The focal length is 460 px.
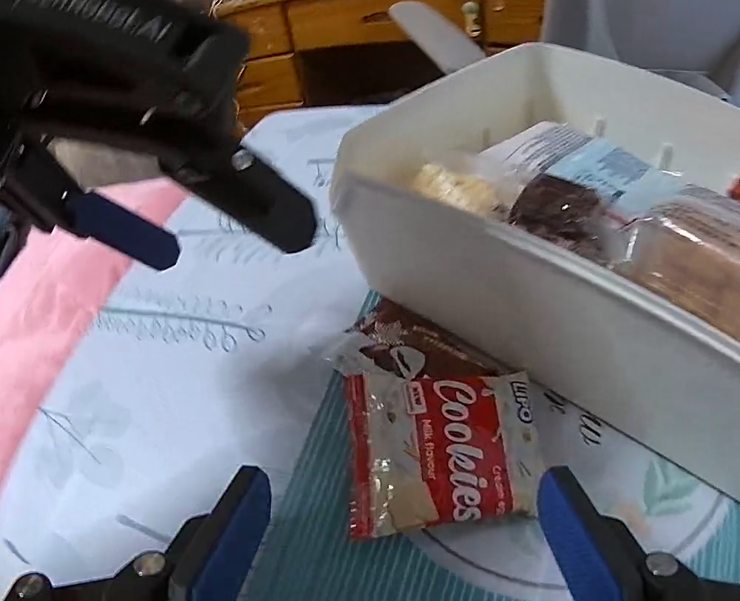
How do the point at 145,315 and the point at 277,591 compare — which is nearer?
the point at 277,591

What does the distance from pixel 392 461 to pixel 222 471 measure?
0.092m

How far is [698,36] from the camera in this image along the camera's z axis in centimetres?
42.5

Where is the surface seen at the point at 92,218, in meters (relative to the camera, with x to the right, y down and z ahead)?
(-0.118, -0.038, 0.164)

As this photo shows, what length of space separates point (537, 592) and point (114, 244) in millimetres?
229

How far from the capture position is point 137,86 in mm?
77

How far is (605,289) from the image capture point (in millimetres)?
134

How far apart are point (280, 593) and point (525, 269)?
0.539 feet

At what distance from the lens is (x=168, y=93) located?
7.7 cm

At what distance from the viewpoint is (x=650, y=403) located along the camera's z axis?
0.152 meters

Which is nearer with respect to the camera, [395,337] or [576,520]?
[576,520]

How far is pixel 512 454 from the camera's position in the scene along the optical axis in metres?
0.166

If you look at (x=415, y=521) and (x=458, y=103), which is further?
(x=458, y=103)

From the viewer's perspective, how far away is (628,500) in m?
0.159

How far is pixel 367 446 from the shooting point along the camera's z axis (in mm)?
174

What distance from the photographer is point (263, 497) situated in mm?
106

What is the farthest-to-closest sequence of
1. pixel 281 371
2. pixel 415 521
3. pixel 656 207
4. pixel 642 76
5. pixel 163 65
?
1. pixel 642 76
2. pixel 281 371
3. pixel 656 207
4. pixel 415 521
5. pixel 163 65

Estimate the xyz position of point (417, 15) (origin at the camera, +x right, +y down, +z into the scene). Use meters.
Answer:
(0.059, -0.417, 0.562)

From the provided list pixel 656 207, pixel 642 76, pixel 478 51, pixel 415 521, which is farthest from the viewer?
pixel 478 51

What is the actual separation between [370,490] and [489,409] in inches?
2.33

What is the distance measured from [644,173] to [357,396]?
253mm

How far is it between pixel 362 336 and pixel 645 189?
208 millimetres

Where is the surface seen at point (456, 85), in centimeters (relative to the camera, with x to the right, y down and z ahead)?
(5.3, -14.1, 26.7)
